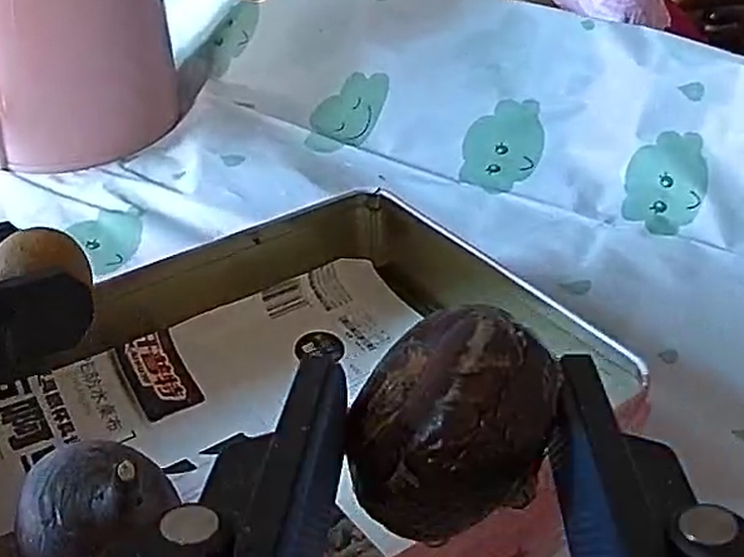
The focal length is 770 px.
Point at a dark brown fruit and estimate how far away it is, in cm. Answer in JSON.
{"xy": [454, 422], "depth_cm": 10.3}
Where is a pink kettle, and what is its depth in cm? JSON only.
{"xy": [70, 82], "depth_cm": 39.5}
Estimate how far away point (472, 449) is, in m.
0.103
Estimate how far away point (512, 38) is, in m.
0.451
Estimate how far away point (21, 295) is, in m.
0.140
